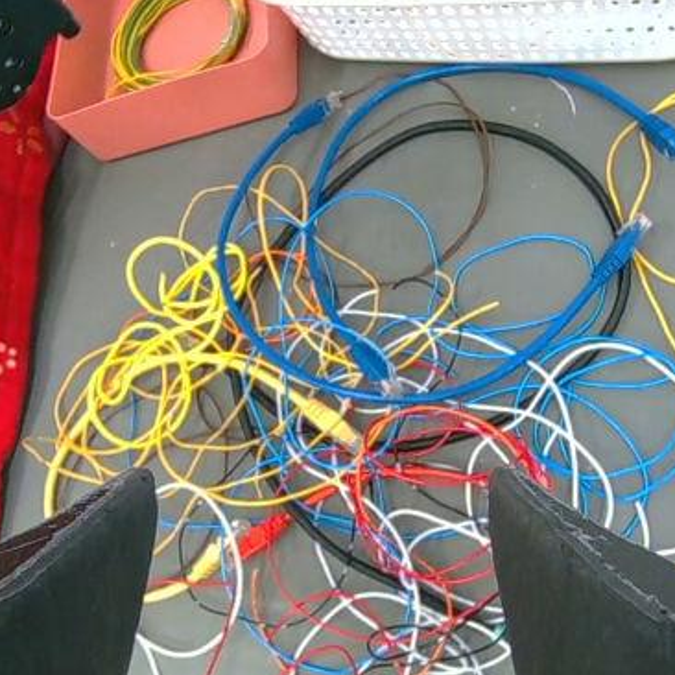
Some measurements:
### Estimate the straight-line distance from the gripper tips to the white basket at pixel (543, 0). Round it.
35 centimeters

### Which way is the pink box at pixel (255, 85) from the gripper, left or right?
left

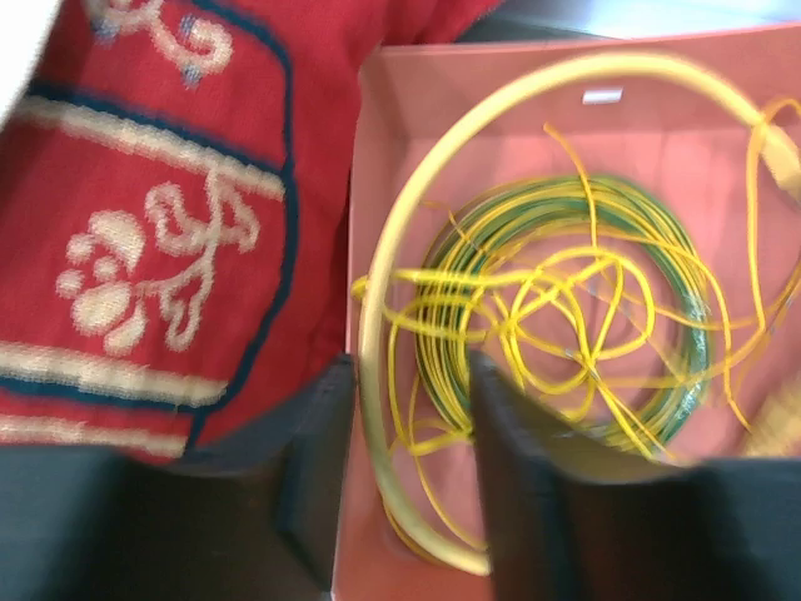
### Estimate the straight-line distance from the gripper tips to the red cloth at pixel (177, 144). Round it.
9 centimeters

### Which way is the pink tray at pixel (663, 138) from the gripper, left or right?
right

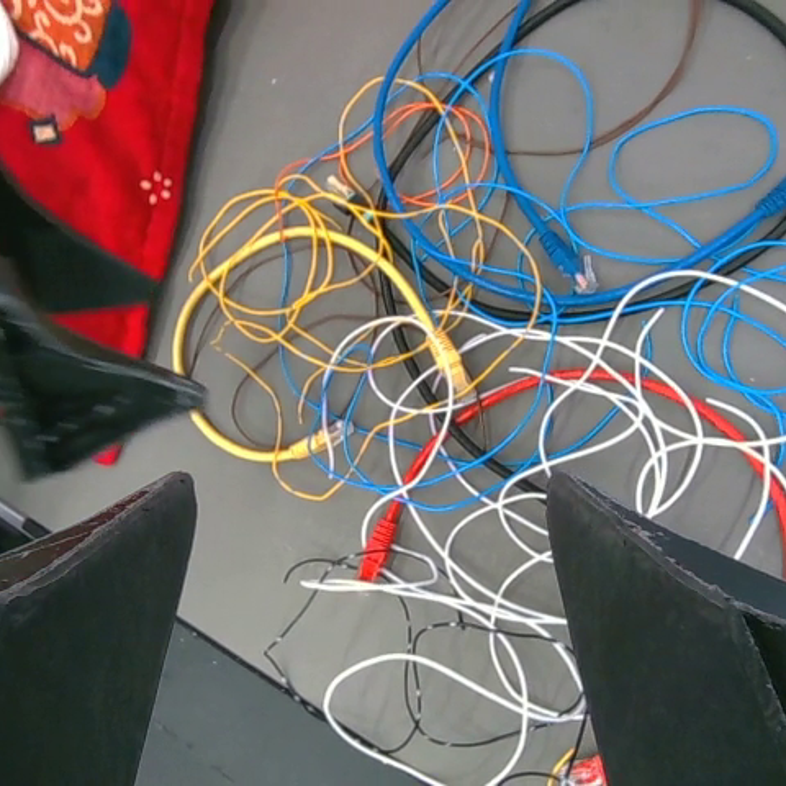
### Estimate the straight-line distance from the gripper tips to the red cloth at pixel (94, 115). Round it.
41 centimeters

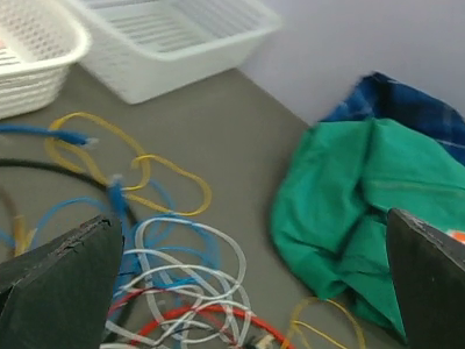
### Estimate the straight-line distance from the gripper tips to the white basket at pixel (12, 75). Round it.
37 centimeters

